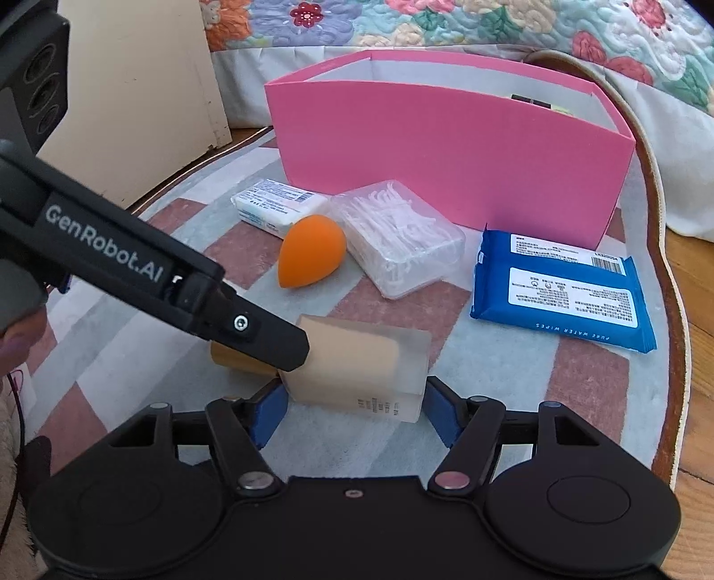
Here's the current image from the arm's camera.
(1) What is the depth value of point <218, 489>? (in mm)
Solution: roughly 52 millimetres
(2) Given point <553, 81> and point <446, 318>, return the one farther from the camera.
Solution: point <553, 81>
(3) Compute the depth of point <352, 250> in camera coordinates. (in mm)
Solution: roughly 224 millimetres
